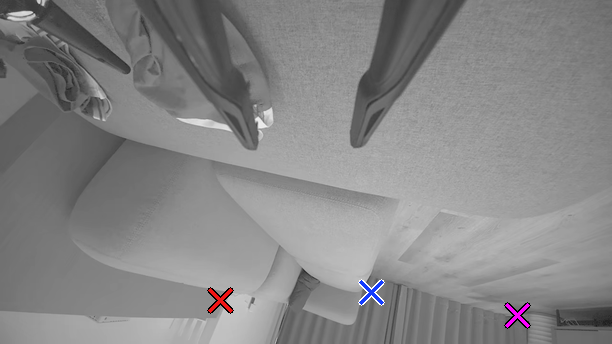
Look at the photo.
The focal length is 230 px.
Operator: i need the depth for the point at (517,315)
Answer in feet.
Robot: By my estimate, the point at (517,315) is 8.6 feet from the camera.
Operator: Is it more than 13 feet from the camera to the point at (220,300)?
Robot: No
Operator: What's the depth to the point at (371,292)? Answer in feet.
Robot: From the viewpoint of this photo, the point at (371,292) is 10.8 feet away.
